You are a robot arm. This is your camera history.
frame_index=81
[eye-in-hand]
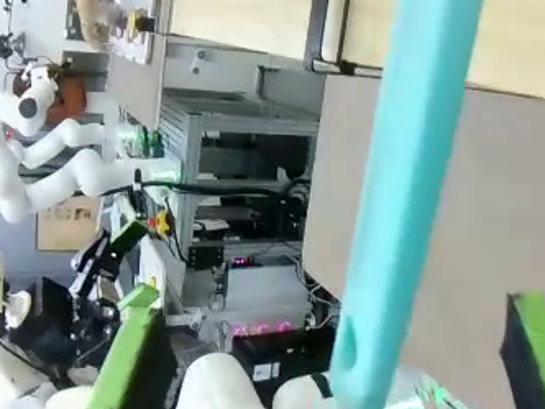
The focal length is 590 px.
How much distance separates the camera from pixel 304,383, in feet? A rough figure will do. 3 ft
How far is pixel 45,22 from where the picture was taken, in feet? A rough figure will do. 17 ft
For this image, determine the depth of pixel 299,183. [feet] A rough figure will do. 8 ft
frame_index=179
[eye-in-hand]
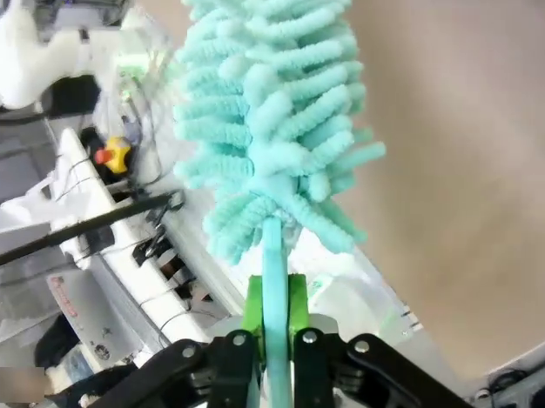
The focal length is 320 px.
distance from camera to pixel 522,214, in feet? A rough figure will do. 1 ft
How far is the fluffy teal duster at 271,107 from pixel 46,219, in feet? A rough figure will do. 3 ft
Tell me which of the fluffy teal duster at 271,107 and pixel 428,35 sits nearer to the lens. The fluffy teal duster at 271,107
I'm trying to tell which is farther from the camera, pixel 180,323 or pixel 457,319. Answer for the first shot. Pixel 180,323
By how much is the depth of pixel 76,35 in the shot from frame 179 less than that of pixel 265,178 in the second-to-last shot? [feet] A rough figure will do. 7 ft
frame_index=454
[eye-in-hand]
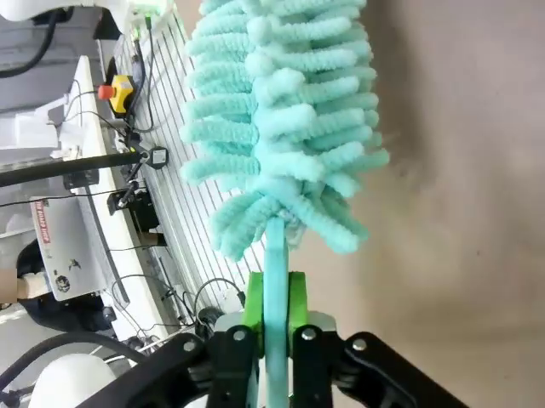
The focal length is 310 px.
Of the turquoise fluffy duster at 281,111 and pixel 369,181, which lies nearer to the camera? The turquoise fluffy duster at 281,111
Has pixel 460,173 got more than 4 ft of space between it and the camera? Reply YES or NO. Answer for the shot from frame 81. NO
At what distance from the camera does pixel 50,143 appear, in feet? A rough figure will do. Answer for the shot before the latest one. 11 ft
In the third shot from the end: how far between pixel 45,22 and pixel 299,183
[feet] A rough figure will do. 12 ft
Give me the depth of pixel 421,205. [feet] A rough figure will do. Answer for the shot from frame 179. 1 ft
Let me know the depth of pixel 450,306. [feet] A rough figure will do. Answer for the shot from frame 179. 1 ft
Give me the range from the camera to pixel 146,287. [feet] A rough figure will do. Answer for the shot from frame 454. 2 ft
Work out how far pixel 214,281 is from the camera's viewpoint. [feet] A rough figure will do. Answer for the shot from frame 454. 2 ft
